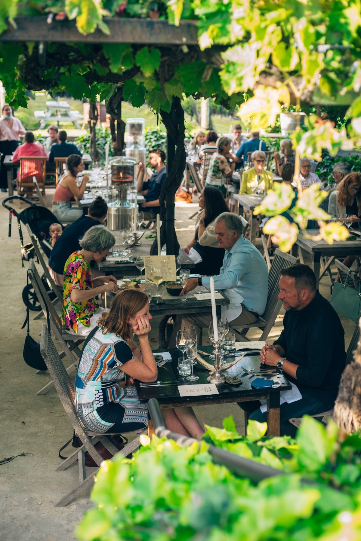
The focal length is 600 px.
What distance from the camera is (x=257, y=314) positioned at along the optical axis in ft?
16.1

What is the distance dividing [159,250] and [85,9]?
336 centimetres

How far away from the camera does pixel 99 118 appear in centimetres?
1922

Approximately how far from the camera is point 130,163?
27.0ft

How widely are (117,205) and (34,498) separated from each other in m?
4.57

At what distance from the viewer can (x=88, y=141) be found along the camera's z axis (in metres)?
13.7

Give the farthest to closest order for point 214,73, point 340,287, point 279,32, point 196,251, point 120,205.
point 120,205 > point 196,251 > point 340,287 > point 214,73 > point 279,32

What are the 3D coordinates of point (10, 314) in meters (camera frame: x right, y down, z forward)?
(-1.81, 0.46, 6.34)

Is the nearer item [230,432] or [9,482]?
[230,432]

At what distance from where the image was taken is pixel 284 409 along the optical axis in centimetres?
339

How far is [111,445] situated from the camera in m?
3.53

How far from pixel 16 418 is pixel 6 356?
117 centimetres

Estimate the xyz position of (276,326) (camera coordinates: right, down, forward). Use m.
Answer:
(0.98, 0.57, 6.09)

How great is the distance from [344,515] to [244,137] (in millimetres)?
12780

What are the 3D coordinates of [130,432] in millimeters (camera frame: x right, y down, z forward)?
(-285, 915, 3379)

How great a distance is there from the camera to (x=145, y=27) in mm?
1913

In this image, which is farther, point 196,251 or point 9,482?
point 196,251

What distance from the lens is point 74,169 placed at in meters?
8.10

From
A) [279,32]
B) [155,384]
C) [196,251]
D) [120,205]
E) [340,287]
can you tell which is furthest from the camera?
[120,205]

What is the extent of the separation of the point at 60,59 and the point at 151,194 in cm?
624

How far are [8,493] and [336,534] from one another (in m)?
2.78

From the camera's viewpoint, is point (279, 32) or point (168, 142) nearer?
point (279, 32)

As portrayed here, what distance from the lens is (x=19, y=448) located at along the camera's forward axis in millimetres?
3920
